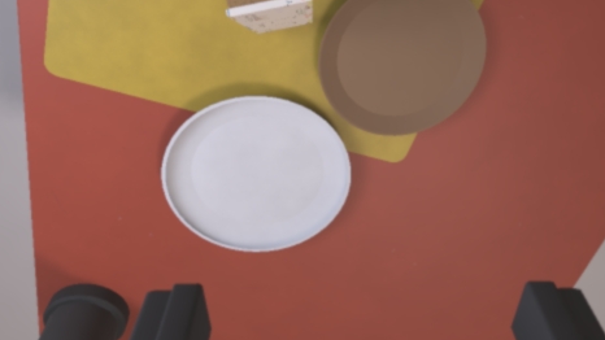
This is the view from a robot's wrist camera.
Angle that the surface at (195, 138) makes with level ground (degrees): 14
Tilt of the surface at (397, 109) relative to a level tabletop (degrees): 1
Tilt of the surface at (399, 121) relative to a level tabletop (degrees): 24
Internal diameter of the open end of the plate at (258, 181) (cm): 18.0
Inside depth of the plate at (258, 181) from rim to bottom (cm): 1.2
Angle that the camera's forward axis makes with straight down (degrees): 34
